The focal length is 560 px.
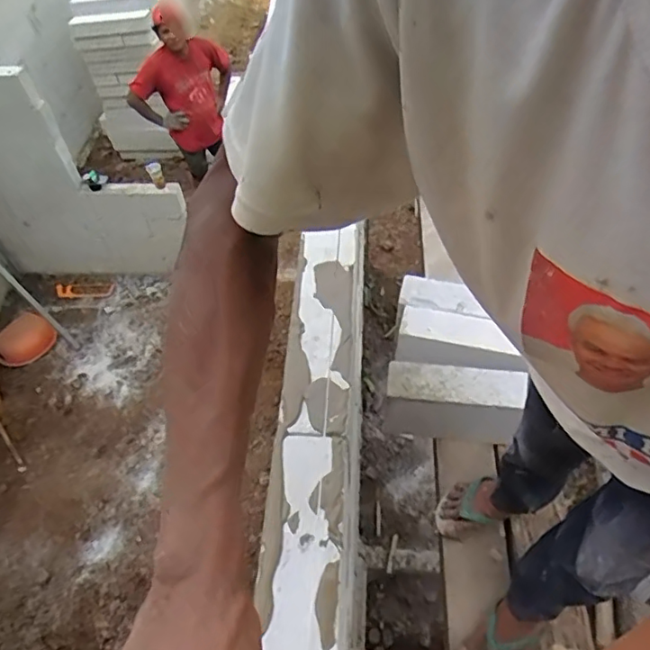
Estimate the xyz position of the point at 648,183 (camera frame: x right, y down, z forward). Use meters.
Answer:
(0.129, -0.056, 0.221)

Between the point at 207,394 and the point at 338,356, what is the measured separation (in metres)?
0.485

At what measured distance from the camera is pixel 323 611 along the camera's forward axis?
2.079 feet

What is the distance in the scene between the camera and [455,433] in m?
1.458

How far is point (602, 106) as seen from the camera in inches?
8.56

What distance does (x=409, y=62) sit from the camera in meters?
0.258

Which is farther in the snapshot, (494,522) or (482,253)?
(494,522)

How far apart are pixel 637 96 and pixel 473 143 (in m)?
0.077

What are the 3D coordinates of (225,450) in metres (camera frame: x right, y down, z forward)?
(-0.067, 0.085, 0.374)

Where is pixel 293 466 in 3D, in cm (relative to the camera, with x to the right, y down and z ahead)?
(-4.2, 19.0, 74.6)

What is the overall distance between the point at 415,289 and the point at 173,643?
129.9cm

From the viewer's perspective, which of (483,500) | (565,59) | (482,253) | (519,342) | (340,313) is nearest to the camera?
(565,59)

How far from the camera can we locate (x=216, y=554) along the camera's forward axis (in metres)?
0.353

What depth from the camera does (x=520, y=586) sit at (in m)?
1.136

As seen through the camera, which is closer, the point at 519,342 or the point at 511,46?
the point at 511,46

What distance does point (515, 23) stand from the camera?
0.739 feet

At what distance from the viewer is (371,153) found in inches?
12.73

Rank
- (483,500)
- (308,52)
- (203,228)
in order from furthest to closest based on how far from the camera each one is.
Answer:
1. (483,500)
2. (203,228)
3. (308,52)

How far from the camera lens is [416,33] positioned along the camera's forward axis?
0.248 meters

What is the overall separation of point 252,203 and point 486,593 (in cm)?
121.1

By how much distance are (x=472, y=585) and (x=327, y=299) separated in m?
0.791

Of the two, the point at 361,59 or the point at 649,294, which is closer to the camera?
the point at 649,294

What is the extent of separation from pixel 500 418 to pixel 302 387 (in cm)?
82.6
